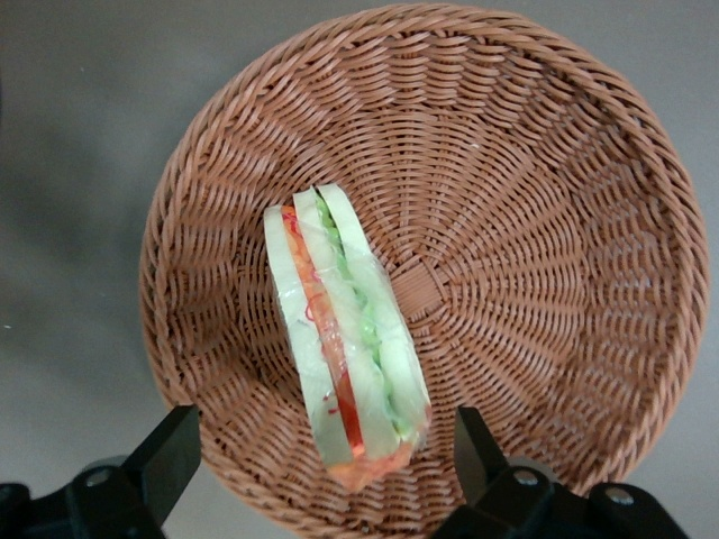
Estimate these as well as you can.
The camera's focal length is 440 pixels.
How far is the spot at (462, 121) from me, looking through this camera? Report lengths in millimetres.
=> 254
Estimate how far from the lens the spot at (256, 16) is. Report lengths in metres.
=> 0.261
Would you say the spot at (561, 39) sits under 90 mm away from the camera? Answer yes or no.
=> no
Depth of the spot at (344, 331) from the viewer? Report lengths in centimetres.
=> 18.6
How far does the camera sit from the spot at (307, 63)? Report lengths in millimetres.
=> 218
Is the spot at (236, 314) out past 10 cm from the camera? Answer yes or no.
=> yes
